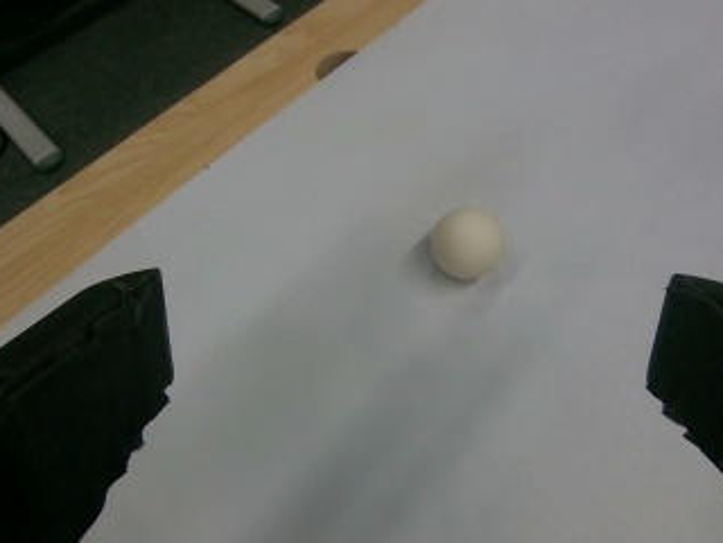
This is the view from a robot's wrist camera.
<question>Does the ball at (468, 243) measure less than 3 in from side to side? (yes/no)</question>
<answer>yes</answer>
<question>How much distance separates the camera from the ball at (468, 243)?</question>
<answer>25.8 cm or so.</answer>
